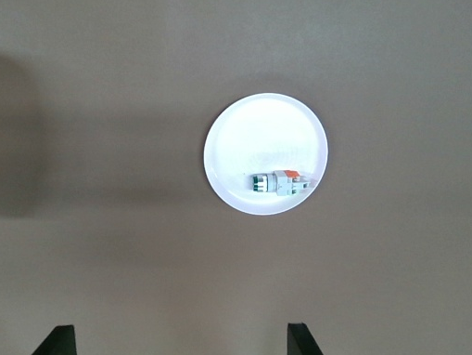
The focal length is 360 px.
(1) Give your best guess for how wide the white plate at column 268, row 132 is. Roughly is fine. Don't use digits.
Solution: nineteen centimetres
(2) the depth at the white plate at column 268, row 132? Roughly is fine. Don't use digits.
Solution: fifty-four centimetres
